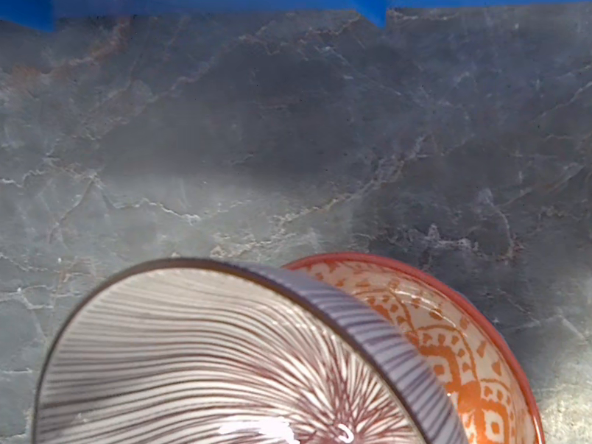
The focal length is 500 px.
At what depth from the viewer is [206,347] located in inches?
5.68

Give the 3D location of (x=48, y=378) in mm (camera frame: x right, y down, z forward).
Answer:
(-54, 35, 137)

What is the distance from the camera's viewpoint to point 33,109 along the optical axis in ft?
0.98

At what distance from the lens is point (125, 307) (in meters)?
0.13

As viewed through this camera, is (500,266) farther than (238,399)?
Yes

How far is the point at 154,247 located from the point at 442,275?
14.0 centimetres

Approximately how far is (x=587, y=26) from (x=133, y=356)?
0.553 feet

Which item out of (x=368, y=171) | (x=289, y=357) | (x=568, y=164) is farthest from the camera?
(x=368, y=171)

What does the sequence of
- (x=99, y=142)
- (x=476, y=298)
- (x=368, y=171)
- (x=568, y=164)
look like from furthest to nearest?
(x=99, y=142) → (x=368, y=171) → (x=476, y=298) → (x=568, y=164)

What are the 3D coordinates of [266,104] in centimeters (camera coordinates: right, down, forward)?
(-0.8, -4.4, 23.0)

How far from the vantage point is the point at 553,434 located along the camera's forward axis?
0.17 meters

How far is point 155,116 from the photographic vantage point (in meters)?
0.26

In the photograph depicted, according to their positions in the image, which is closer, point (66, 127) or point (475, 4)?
point (475, 4)

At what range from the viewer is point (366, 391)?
13.6 centimetres

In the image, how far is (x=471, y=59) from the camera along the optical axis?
0.18 meters

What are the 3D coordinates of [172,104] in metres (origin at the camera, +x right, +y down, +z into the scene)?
(-0.048, -0.046, 0.255)

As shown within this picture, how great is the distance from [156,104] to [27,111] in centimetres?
7.5

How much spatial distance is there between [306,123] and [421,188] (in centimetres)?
5.5

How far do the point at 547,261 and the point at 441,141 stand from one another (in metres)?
0.06

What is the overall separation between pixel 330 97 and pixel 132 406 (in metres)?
0.13

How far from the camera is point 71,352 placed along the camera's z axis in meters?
0.14

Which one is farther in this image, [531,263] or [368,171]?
[368,171]

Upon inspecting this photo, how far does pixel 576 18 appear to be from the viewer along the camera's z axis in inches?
6.33
